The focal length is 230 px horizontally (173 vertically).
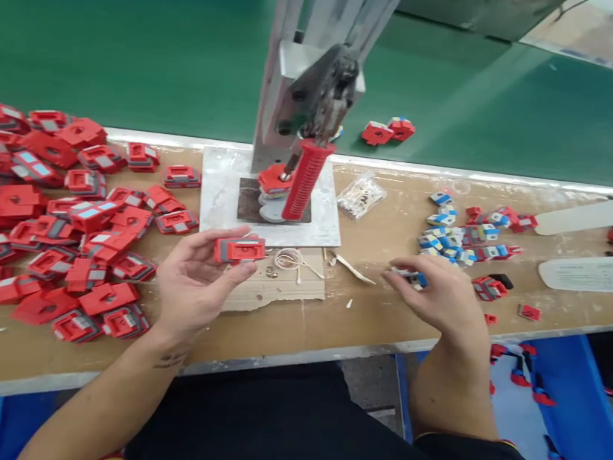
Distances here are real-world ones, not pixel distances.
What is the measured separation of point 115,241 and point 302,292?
239 millimetres

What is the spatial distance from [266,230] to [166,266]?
0.151 meters

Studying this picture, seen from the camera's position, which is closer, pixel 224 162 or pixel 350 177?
pixel 224 162

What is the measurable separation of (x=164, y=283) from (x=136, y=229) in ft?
0.408

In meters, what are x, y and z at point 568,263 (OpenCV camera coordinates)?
(0.455, 0.079, 0.440)

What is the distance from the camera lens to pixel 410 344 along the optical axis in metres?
0.359

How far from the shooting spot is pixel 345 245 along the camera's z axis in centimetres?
37.8

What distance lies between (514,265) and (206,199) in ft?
1.894

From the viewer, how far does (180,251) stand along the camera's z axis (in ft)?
0.648

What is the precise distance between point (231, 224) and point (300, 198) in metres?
0.157

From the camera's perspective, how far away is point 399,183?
44.5cm

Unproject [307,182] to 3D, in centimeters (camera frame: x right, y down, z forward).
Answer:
(0.0, -4.8, 18.2)

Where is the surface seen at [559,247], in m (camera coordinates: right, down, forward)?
(0.531, 0.051, 0.535)

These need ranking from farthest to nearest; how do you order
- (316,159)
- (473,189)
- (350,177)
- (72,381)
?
(473,189)
(350,177)
(72,381)
(316,159)

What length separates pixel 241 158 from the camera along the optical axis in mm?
351

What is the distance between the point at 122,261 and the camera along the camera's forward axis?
0.249 m

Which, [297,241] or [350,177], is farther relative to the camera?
[350,177]

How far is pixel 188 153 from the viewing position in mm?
343

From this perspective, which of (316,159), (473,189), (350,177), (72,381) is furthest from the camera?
(473,189)

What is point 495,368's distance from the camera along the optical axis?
0.633 metres

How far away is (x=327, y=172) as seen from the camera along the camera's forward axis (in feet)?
1.273

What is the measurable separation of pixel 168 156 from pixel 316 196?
0.231 meters
